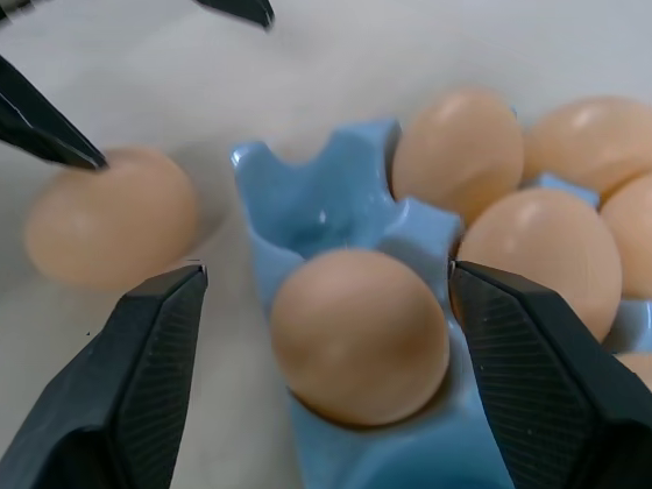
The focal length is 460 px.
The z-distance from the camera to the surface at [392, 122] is 152 millimeters.
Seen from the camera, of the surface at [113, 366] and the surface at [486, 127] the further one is the surface at [486, 127].
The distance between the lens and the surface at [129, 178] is 127 millimeters.
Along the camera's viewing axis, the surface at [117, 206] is 124 millimeters out.
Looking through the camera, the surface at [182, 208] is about 138 millimeters away.
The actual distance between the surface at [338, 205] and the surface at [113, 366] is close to 102 millimeters.
